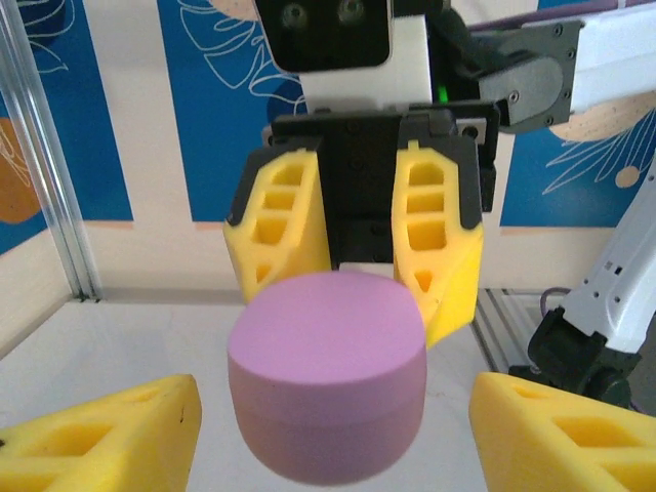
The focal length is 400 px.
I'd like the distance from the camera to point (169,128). 0.659 m
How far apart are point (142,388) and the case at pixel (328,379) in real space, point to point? 0.038 m
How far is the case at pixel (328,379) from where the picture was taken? 0.070 m
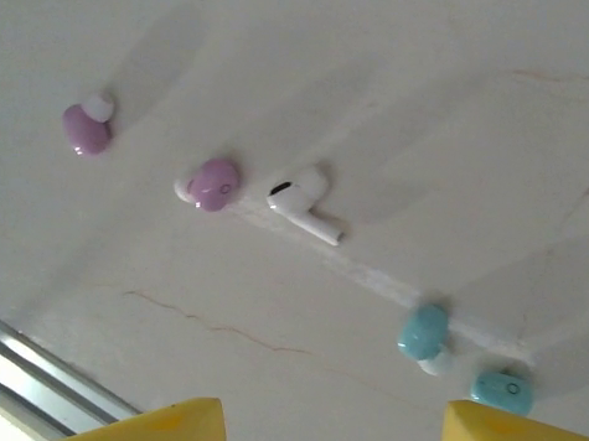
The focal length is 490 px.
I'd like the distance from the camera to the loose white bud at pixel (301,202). 0.181 m
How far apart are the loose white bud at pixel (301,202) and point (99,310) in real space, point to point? 0.130 m
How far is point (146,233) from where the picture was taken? 0.222 m
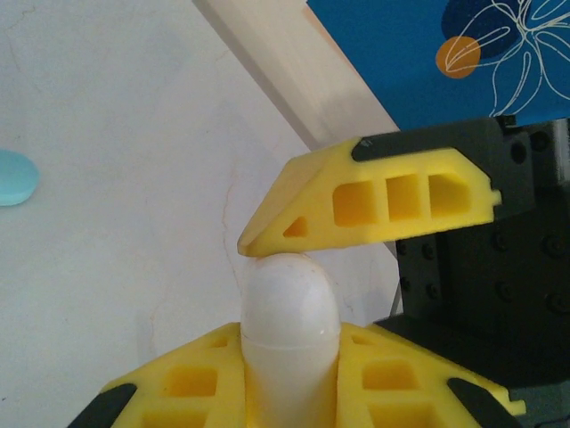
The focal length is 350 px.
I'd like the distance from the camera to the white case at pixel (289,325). 0.067 m
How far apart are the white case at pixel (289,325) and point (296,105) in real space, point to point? 0.653 m
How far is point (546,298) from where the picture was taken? 0.097 m
